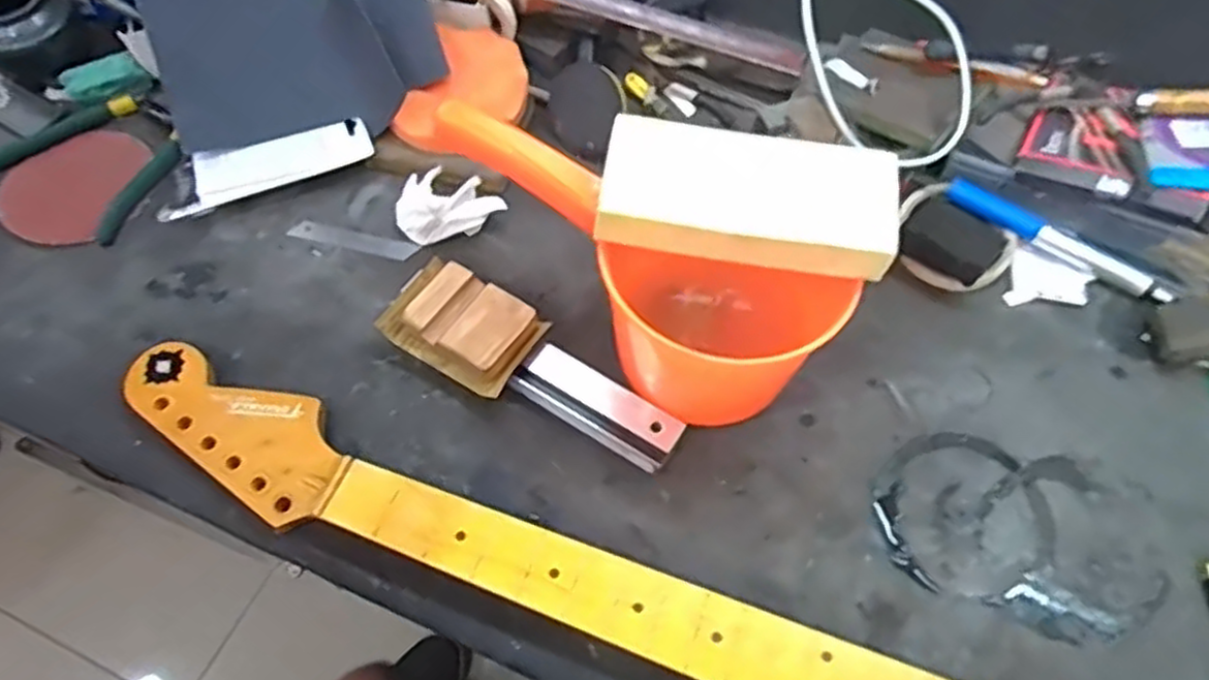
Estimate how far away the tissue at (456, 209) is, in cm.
60.9
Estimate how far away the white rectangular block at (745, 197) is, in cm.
45.4
